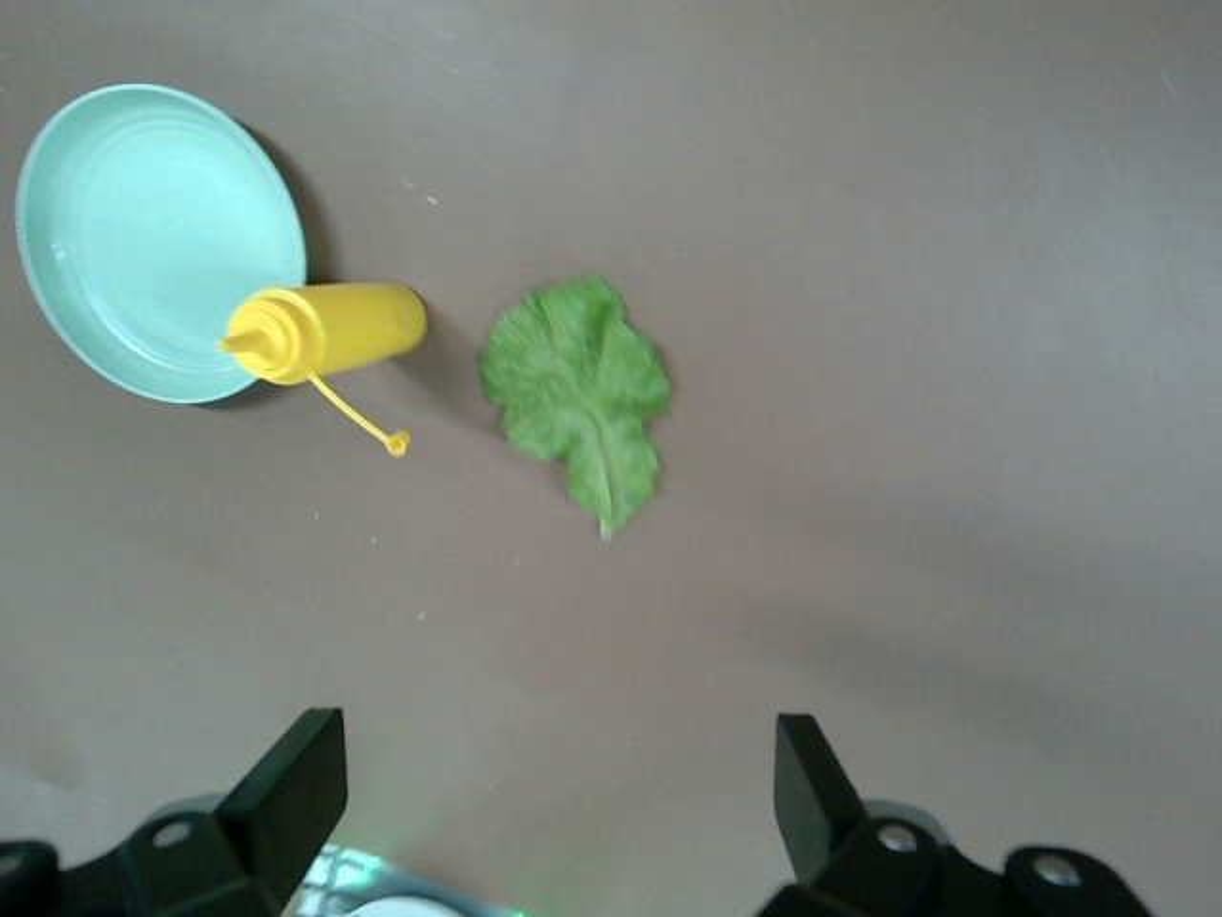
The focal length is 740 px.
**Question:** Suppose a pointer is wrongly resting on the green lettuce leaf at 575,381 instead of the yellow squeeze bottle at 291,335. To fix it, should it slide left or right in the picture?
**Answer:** left

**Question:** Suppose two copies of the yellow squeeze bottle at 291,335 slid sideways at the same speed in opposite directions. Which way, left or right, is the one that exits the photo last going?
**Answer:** right

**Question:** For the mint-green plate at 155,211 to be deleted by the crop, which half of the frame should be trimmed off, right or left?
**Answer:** left

